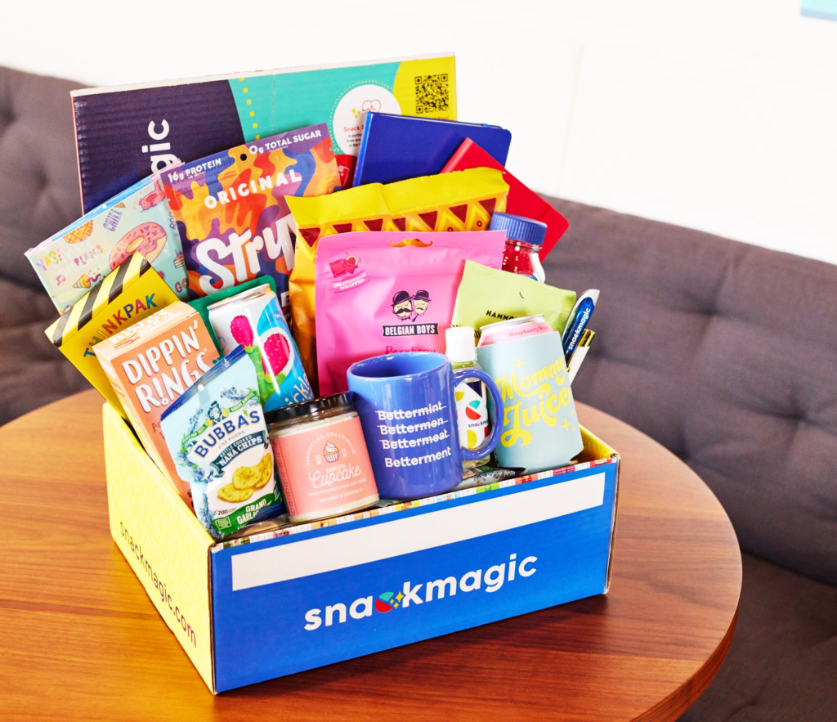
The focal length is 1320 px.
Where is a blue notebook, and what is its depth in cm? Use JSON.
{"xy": [419, 145], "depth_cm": 104.1}
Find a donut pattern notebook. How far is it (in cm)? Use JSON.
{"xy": [111, 245], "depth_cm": 94.0}
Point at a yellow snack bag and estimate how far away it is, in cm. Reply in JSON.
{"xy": [383, 213], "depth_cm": 100.6}
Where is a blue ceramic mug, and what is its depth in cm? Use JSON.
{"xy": [414, 421], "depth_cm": 89.4}
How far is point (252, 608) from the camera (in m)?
0.870
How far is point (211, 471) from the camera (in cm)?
86.2
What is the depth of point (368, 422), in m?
0.905
